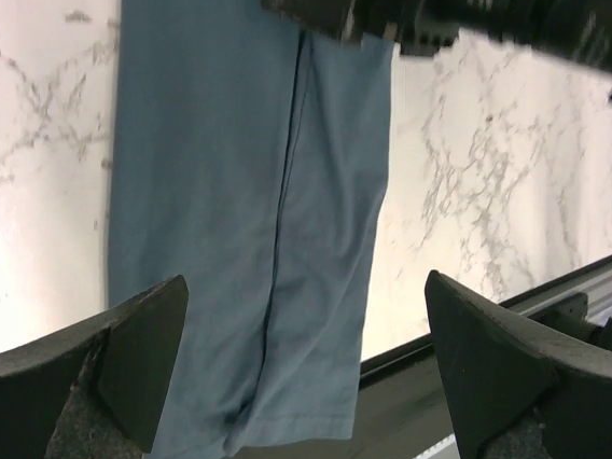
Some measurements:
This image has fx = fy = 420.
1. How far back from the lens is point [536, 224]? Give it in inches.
22 in
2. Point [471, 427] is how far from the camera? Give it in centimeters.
11 cm
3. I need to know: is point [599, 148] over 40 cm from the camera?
yes
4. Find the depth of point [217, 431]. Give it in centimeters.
35 cm
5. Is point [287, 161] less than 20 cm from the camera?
no
